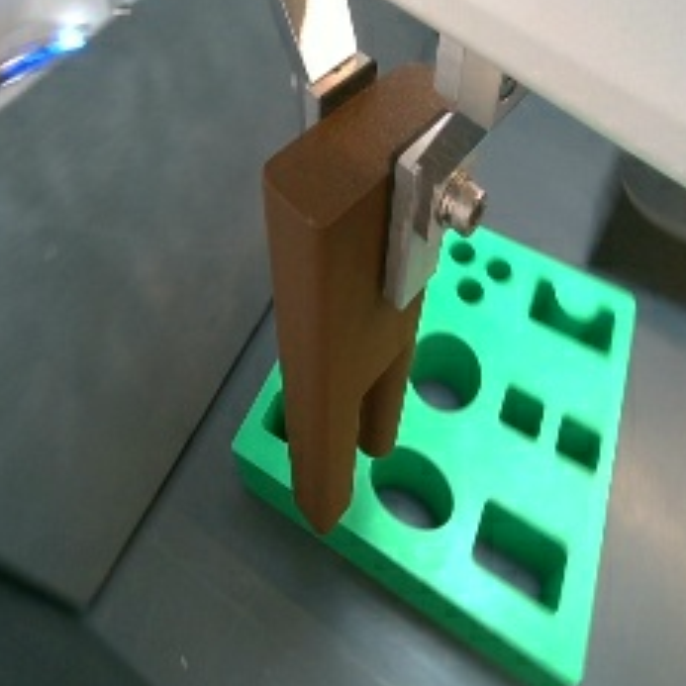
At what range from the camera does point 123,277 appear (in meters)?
0.340

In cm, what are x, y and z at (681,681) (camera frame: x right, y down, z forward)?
(21.5, 16.1, 29.5)

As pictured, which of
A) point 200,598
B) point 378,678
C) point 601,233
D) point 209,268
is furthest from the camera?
point 601,233

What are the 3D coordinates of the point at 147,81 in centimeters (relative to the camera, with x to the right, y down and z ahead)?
(-15.4, -15.4, 36.1)

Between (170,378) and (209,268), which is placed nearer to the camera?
(170,378)

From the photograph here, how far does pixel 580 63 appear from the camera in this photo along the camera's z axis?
0.219 feet

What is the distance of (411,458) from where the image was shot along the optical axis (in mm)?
320

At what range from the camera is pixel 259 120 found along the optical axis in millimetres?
431

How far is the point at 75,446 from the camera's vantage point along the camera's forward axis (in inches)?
12.31

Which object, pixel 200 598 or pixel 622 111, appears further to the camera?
pixel 200 598

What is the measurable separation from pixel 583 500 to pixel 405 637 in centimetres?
13.3

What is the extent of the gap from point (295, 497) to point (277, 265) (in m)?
0.115

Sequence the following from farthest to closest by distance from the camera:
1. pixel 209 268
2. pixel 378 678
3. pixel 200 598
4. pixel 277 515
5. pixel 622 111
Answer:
pixel 209 268 → pixel 277 515 → pixel 200 598 → pixel 378 678 → pixel 622 111

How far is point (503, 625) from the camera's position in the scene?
265mm

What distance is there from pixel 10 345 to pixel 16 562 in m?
0.102

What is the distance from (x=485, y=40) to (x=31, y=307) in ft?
1.048

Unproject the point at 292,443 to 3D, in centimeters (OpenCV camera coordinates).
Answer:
(-2.0, 3.0, 18.6)

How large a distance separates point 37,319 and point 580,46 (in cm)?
33.3

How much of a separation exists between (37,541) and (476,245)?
1.189ft

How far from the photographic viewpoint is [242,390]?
393mm

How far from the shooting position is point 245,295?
16.11 inches

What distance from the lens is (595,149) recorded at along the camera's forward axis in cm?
53.2
